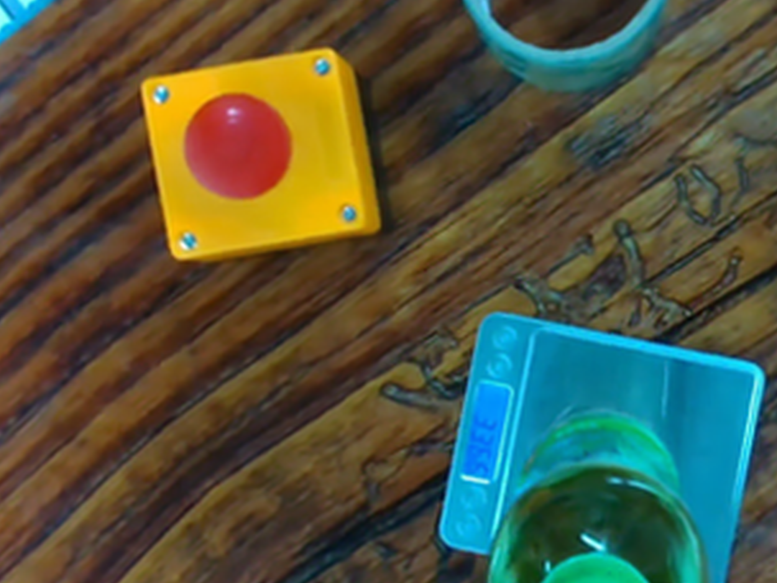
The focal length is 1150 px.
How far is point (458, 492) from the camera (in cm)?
50.4
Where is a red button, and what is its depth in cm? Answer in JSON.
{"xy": [238, 144], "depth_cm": 43.4}
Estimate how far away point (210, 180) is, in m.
0.436
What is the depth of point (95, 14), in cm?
51.3
